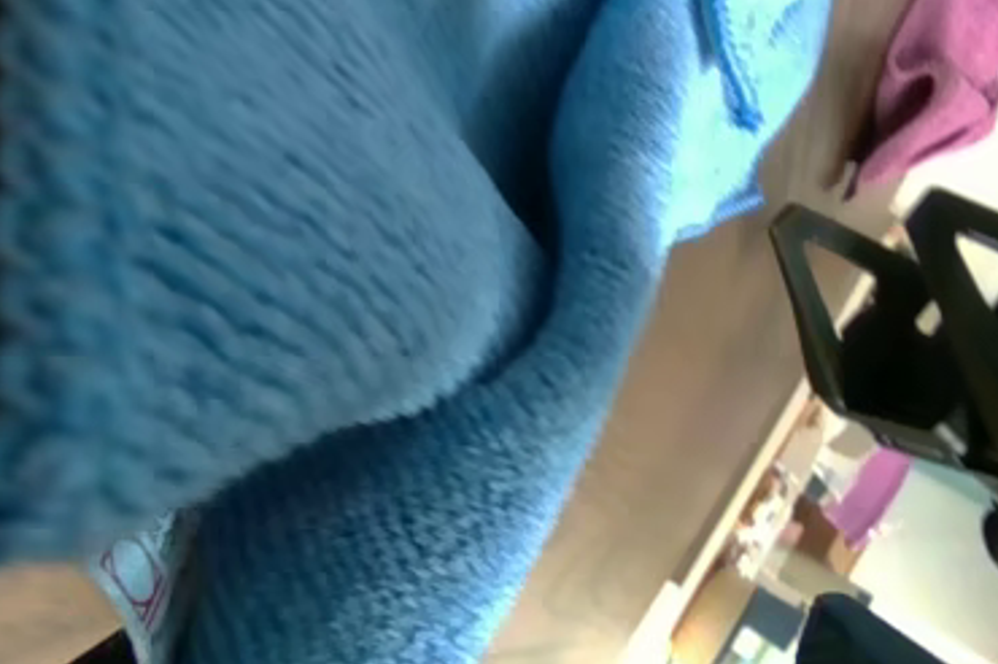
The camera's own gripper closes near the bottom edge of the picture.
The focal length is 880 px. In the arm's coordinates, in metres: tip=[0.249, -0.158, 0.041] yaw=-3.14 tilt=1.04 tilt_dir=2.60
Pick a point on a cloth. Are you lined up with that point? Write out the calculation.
Cloth: pixel (376, 130)
Where the gripper would land if it went straight down: (481, 625)
Offset right in the picture ≈ 0.019 m (measured in the arm's xy plane; from this camera angle, the point appears left of the landing spot)
Offset up in the picture ≈ 0.045 m
Picture right, in the arm's axes = (cos(yaw), sin(yaw)) = (cos(-3.14), sin(-3.14)) = (-1.000, -0.002)
Picture up, in the arm's axes = (-sin(yaw), cos(yaw)) = (0.002, -1.000)
Move = offset right × picture right + offset up × picture up = 0.019 × (-1.000, -0.002) + 0.045 × (0.002, -1.000) = (-0.019, -0.045) m
Goal = tip + move = (0.249, -0.158) + (-0.019, -0.045) = (0.230, -0.203) m
Length of the move = √((-0.019)² + (-0.045)²) = 0.049 m
Lined up (within 0.02 m)? 0.049 ≥ 0.02, so no
